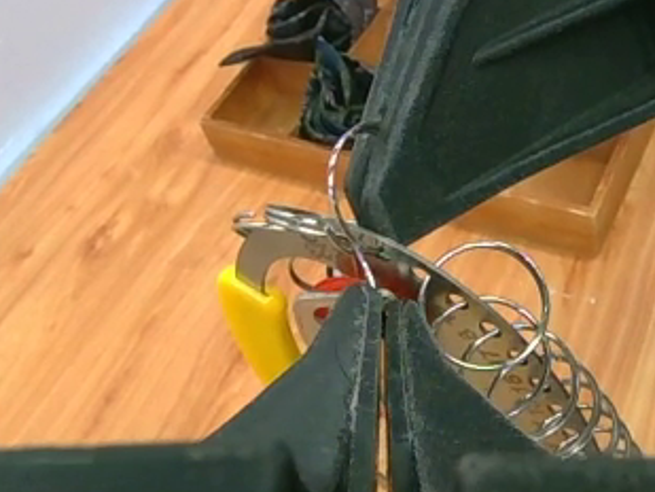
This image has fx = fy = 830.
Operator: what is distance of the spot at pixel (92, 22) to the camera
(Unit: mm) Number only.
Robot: 889
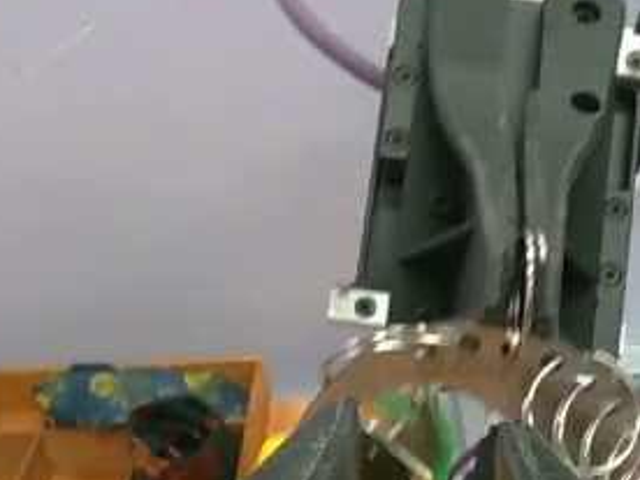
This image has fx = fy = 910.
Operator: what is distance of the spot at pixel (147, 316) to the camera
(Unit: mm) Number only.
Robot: 860
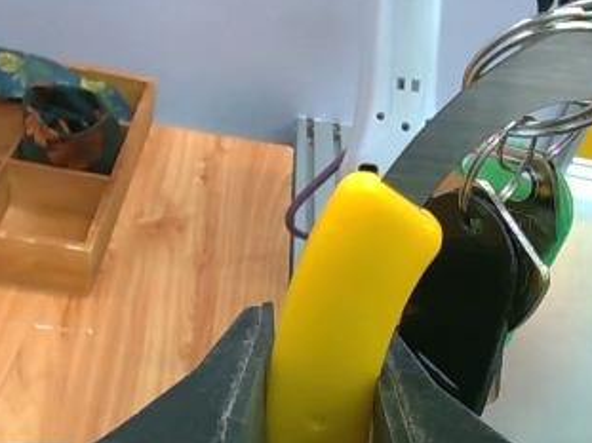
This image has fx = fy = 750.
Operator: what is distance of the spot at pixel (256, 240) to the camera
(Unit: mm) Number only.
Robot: 665
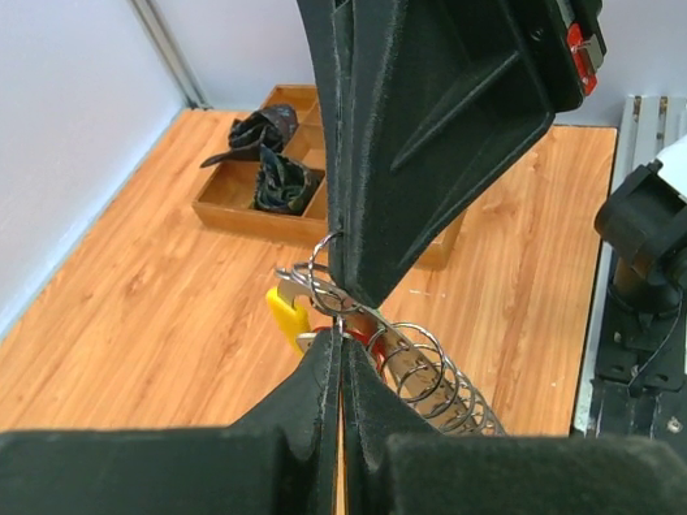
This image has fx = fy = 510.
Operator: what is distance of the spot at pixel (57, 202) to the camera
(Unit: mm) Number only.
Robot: 765
